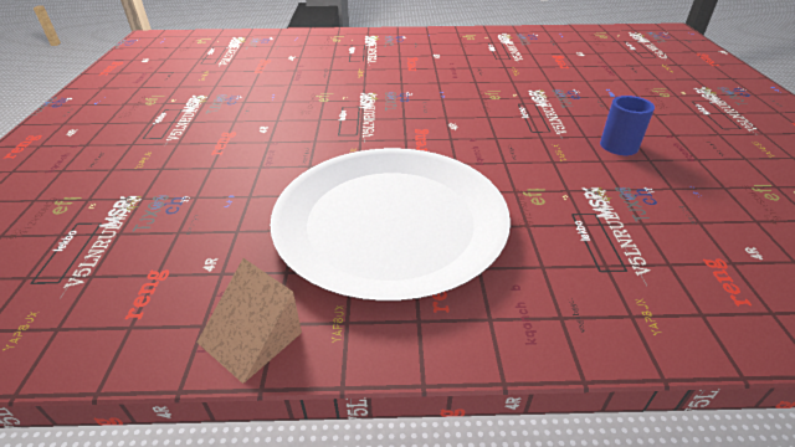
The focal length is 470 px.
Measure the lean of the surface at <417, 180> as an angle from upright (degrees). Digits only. 88
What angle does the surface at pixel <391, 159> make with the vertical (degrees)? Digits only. 65
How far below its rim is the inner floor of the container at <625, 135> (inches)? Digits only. 1.8
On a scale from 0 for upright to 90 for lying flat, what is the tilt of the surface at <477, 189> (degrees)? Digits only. 65
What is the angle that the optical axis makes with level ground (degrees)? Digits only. 40
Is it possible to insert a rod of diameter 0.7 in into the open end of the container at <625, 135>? Yes.
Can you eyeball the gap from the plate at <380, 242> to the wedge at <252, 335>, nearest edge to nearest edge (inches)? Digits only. 1.1
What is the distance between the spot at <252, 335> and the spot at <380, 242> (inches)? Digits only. 5.2
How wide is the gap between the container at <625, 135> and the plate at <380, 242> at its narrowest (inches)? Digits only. 6.3
